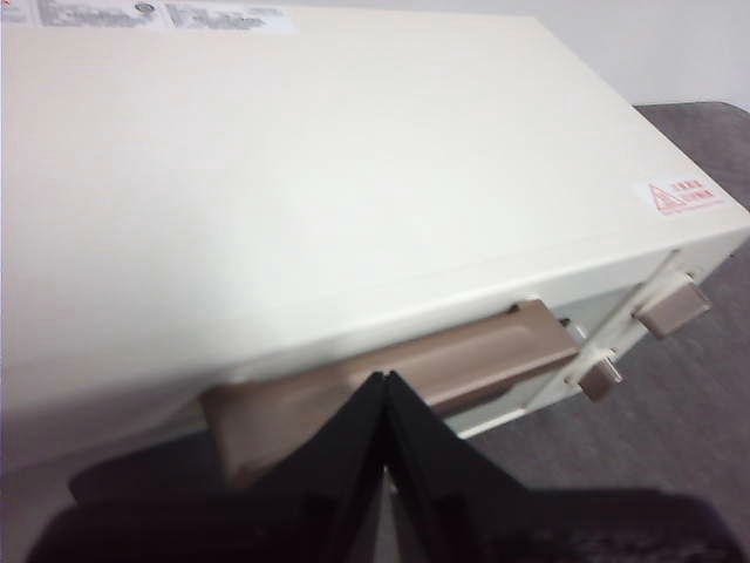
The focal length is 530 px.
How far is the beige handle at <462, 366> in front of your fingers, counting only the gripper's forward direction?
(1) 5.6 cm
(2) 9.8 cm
(1)
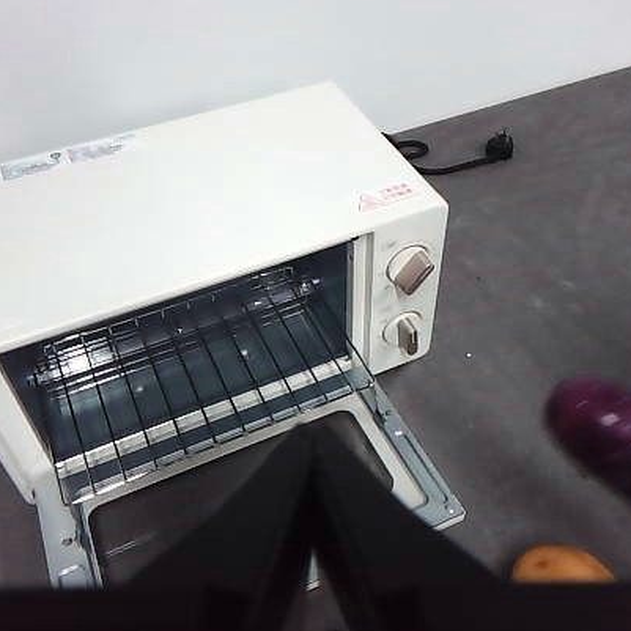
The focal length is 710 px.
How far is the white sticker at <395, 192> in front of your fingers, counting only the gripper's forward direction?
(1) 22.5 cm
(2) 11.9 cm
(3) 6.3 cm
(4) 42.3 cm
(4)
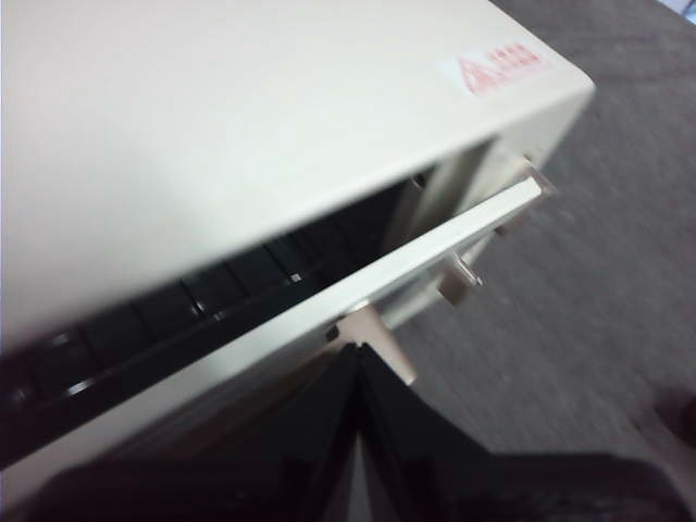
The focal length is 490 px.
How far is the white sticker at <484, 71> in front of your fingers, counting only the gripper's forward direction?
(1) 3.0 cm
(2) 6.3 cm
(2)
